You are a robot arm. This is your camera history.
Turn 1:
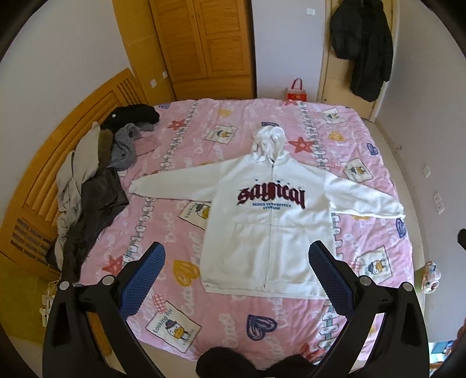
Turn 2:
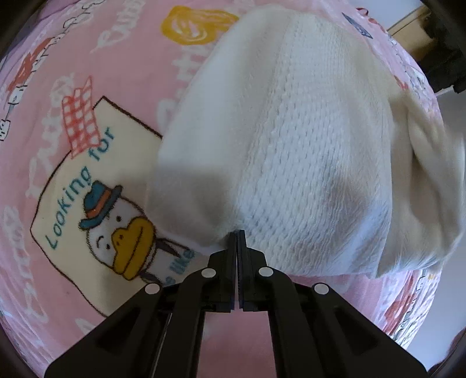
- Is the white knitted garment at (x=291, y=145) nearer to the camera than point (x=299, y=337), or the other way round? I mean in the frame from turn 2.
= point (x=299, y=337)
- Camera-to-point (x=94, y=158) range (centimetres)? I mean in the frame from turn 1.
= 77.6
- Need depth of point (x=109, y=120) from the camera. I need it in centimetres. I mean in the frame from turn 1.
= 96.2
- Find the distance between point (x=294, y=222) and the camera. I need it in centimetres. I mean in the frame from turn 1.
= 74.9
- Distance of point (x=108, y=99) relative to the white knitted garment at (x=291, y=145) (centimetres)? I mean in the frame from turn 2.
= 15.7
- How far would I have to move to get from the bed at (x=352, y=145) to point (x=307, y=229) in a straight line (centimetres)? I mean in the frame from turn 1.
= 72.9
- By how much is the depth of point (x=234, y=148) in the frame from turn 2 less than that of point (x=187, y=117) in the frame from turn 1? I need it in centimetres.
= 115.9
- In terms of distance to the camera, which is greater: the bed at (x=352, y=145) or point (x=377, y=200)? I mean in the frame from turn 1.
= bed at (x=352, y=145)
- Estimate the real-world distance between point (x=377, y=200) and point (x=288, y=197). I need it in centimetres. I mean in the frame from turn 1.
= 53.2
